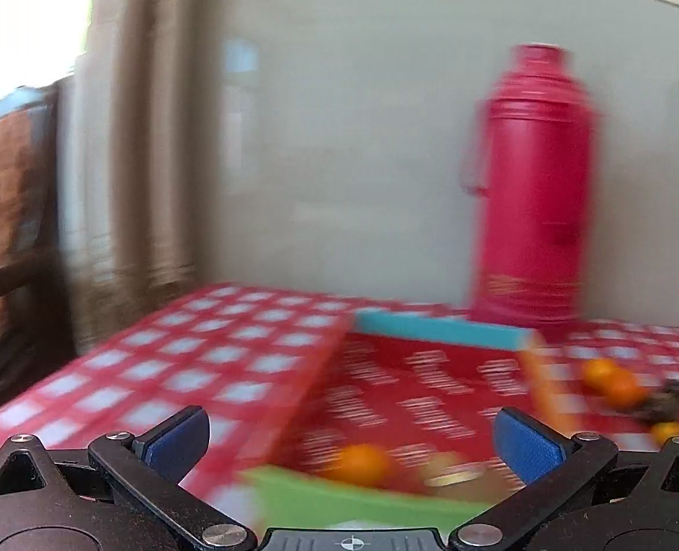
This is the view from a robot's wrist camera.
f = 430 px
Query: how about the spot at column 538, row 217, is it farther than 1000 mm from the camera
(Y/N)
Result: N
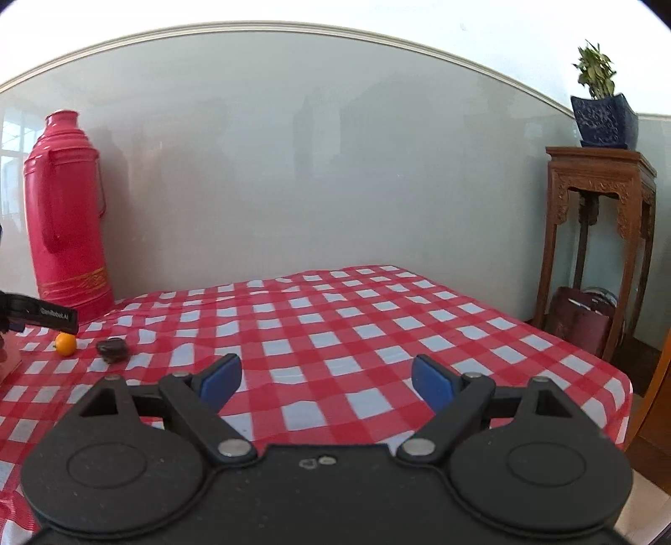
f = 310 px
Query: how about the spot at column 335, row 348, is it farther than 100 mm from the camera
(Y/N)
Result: Y
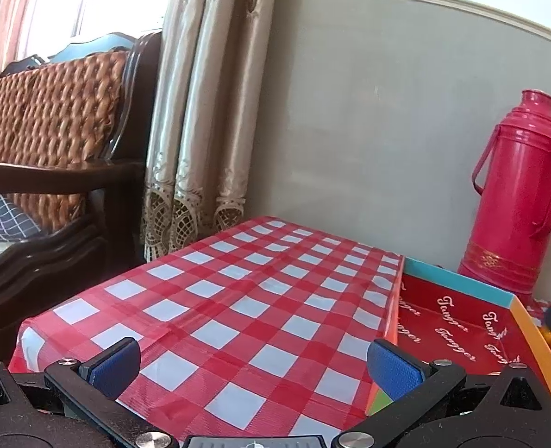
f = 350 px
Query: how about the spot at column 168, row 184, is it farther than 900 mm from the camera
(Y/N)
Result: N
